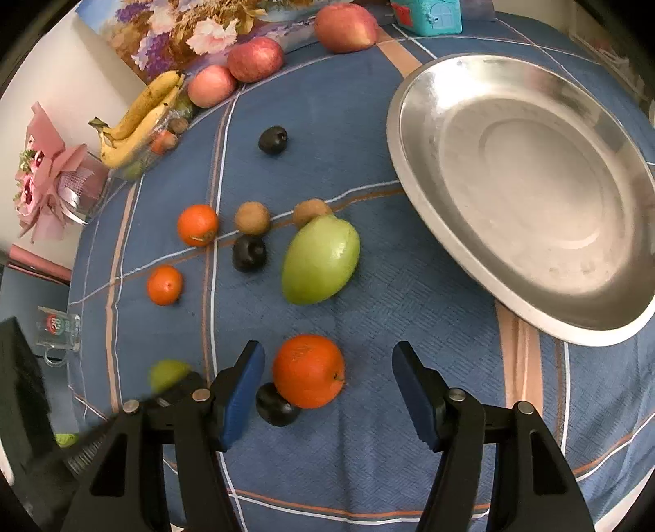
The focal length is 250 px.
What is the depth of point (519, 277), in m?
0.11
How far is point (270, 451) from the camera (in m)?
0.14
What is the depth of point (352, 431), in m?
0.12
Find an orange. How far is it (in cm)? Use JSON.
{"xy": [308, 364], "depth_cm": 11.2}
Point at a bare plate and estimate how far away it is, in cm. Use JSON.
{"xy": [533, 187], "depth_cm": 11.5}
